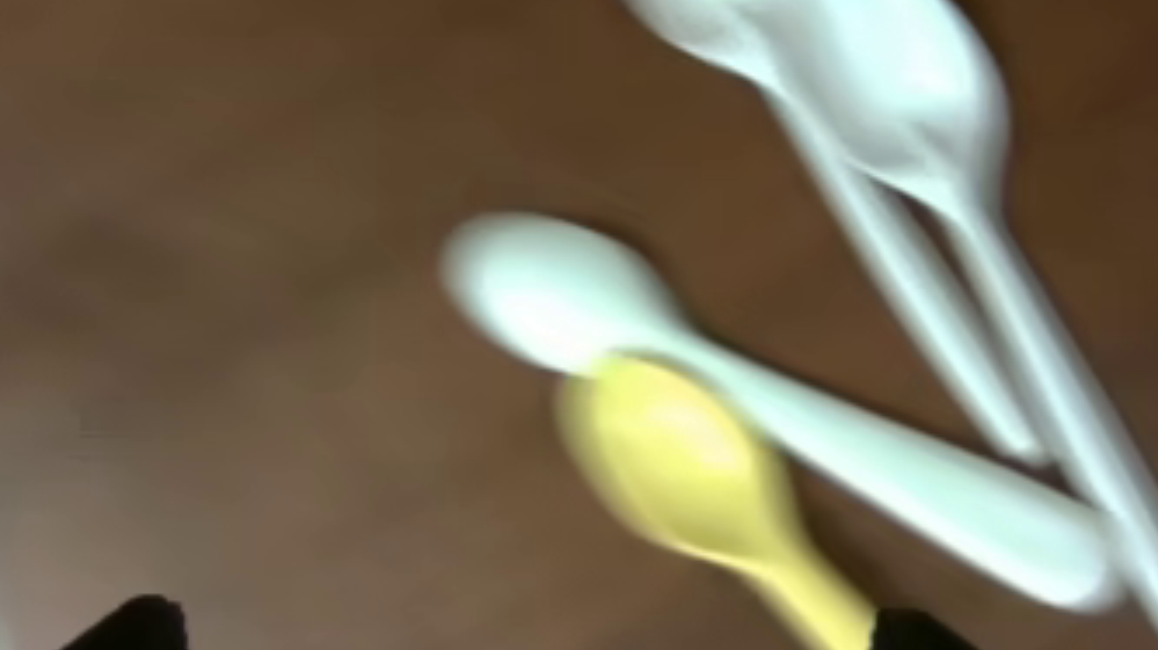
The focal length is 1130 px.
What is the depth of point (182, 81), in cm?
31.2
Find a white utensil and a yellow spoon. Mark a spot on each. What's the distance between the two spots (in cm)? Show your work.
White utensil: at (554, 286), depth: about 27.5 cm
Yellow spoon: at (686, 474), depth: about 25.8 cm
Gap in the image plane: about 5.2 cm
Depth gap = 27.5 - 25.8 = 1.7 cm
Total distance = sqrt(gap in the image plane^2 + depth gap^2) = sqrt(5.2^2 + 1.7^2) = 5.5 cm
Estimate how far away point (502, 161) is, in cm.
28.7
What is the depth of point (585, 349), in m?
0.270
